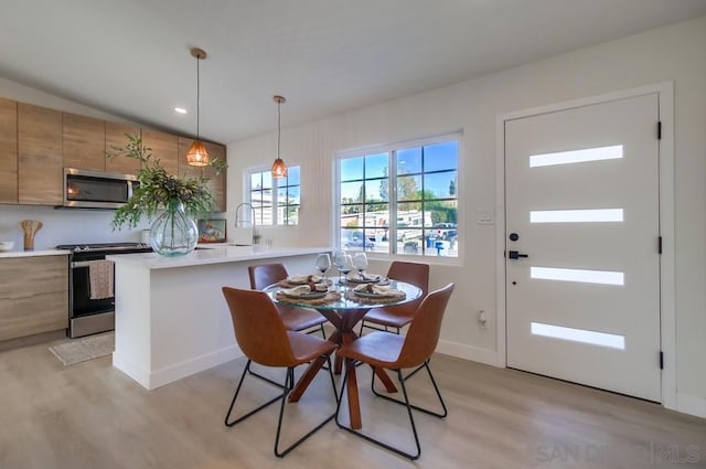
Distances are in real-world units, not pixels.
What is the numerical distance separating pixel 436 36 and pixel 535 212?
5.13ft

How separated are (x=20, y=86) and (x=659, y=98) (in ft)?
20.1

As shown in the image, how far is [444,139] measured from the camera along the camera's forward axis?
3.07 m

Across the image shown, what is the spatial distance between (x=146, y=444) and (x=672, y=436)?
2948 millimetres

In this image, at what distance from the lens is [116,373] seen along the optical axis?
8.39ft

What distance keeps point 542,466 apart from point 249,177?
4.67m

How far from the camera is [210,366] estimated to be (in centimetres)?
267

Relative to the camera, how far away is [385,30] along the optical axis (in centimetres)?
229

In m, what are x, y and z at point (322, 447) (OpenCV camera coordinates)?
(-0.16, 1.15, 1.70)

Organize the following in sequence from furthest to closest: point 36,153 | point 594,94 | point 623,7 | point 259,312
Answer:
point 36,153, point 594,94, point 623,7, point 259,312

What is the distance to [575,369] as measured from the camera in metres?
2.38

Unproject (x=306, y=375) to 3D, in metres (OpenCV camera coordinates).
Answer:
(-0.33, 0.98, 2.18)

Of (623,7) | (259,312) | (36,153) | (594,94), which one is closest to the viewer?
(259,312)

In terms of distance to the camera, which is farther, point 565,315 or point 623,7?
point 565,315

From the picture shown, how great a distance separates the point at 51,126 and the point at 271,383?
3.72m

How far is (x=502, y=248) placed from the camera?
2.67 m

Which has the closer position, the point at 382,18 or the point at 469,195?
the point at 382,18

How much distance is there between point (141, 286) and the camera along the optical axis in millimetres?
2398

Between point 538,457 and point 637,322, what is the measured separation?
50.4 inches

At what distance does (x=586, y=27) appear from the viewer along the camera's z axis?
2.11m

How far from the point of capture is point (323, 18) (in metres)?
2.23

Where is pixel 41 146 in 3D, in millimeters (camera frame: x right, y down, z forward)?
(-3371, -955, 3395)

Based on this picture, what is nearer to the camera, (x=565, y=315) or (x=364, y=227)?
(x=565, y=315)
